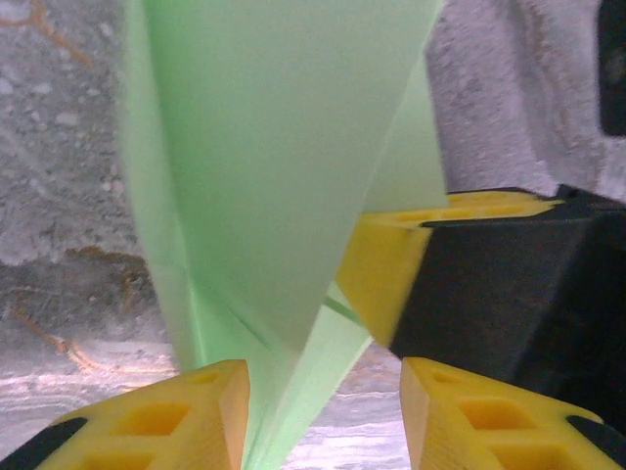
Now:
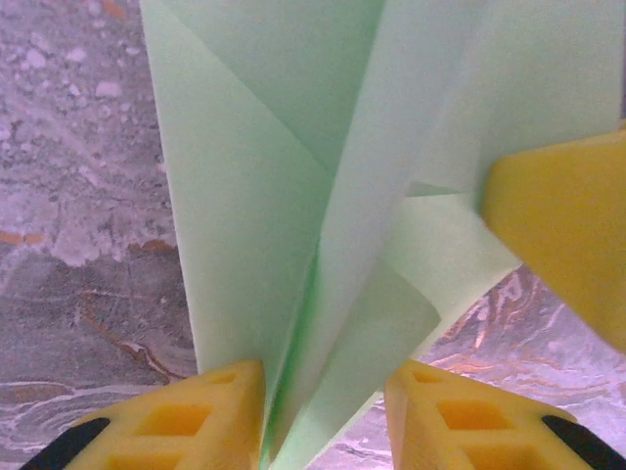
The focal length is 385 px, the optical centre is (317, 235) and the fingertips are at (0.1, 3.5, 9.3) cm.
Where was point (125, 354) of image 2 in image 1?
[49, 346]
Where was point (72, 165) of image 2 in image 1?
[23, 178]
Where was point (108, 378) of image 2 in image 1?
[27, 368]
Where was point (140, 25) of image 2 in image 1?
[103, 74]
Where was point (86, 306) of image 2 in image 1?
[17, 302]
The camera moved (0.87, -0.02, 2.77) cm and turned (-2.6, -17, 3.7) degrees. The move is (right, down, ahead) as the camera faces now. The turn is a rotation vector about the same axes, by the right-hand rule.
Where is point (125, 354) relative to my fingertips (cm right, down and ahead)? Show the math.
Same point in image 1: (49, 346)
Lens distortion: small
Without the rotation = (49, 346) rotated by (2.6, 17, -3.7) degrees = (201, 325)
Disparity in x = 201 - 125 = 76 px
Pixels from centre = 201 - 317 = -116 px
Depth = (focal length * move right - pixels from centre * move ahead) / disparity = (385 * 0.87 - (-116) * 2.77) / 76 = (334.95 - (-321.32)) / 76 = 656.27 / 76 = 8.6 cm
Right of the camera = (x - centre x) * depth / focal length = (125 - 317) * 8.6 / 385 = -4.3 cm
Down from the camera = (y - centre y) * depth / focal length = (354 - 235) * 8.6 / 385 = 2.7 cm
From the fingertips = (right, down, depth) - fingertips = (-4.3, 2.7, 8.6) - (0.1, 3.5, 9.3) = (-4.4, -0.8, -0.7) cm
Is that point where the fingertips would close? maybe
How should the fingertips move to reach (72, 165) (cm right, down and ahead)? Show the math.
Same point in image 1: (23, 178)
Lens distortion: small
Without the rotation = (23, 178) rotated by (2.6, 17, -3.7) degrees = (170, 183)
Disparity in x = 170 - 72 = 98 px
Pixels from centre = 170 - 317 = -147 px
Depth = (focal length * move right - pixels from centre * move ahead) / disparity = (385 * 0.87 - (-147) * 2.77) / 98 = (334.95 - (-407.19)) / 98 = 742.14 / 98 = 7.6 cm
Right of the camera = (x - centre x) * depth / focal length = (72 - 317) * 7.6 / 385 = -4.8 cm
Down from the camera = (y - centre y) * depth / focal length = (165 - 235) * 7.6 / 385 = -1.4 cm
From the fingertips = (right, down, depth) - fingertips = (-4.8, -1.4, 7.6) - (0.1, 3.5, 9.3) = (-4.9, -4.9, -1.7) cm
Is that point where the fingertips would close? no
